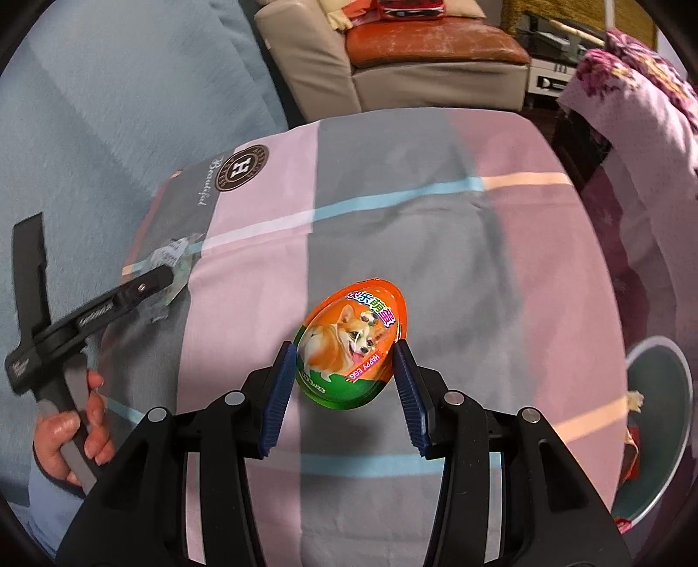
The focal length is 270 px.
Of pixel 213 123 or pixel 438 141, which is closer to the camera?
pixel 438 141

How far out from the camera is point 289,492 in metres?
0.14

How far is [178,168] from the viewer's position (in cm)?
42.7

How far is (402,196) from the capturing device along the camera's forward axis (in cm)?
21.9

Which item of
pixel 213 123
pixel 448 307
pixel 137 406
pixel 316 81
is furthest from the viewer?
pixel 316 81

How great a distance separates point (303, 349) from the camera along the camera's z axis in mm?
112

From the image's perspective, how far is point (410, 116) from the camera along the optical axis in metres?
0.27

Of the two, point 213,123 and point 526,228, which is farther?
point 213,123

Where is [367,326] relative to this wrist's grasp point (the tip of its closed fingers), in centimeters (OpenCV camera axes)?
(0.9, -1.8, -1.6)

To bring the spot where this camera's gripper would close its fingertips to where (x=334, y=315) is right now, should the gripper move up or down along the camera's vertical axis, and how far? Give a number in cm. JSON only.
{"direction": "up", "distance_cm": 2.2}

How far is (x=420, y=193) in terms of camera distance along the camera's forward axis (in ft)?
0.70

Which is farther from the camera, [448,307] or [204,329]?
[204,329]

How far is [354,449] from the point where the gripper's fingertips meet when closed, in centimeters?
7.5

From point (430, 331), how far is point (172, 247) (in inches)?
10.13

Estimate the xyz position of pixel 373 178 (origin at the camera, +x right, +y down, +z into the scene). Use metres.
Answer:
(0.026, -0.096, 0.236)

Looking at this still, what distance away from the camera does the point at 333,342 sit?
0.11m

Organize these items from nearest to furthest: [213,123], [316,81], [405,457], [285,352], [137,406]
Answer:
[285,352]
[405,457]
[137,406]
[213,123]
[316,81]

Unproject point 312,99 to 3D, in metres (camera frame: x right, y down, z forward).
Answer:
(-0.118, -0.661, 0.807)

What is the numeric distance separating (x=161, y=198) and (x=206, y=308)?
27.1cm

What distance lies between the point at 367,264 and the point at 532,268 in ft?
0.42

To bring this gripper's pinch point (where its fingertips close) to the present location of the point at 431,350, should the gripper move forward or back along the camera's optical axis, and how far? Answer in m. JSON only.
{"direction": "forward", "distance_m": 0.034}

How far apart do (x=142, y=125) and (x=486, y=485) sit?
57.8cm

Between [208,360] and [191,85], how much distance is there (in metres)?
0.59

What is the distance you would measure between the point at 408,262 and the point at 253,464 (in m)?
0.19

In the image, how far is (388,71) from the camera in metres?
0.68

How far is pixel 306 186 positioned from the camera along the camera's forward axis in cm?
25.6

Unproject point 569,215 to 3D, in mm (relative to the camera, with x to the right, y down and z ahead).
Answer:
(196, -58, 167)
